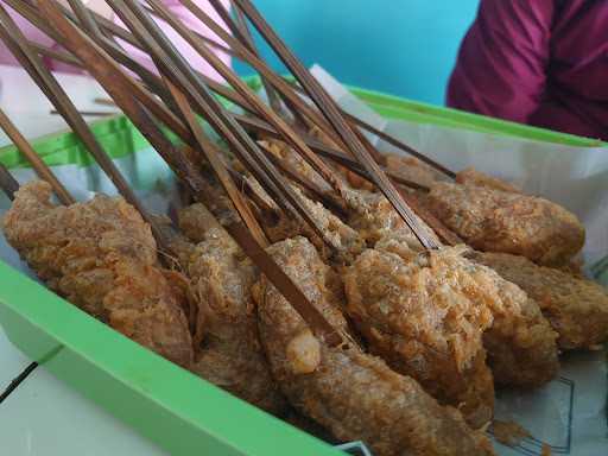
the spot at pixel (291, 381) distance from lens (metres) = 0.301
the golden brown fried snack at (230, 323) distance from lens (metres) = 0.324
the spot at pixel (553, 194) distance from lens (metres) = 0.438
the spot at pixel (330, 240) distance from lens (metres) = 0.338
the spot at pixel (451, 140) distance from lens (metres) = 0.466
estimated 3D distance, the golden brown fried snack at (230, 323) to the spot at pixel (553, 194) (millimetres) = 207
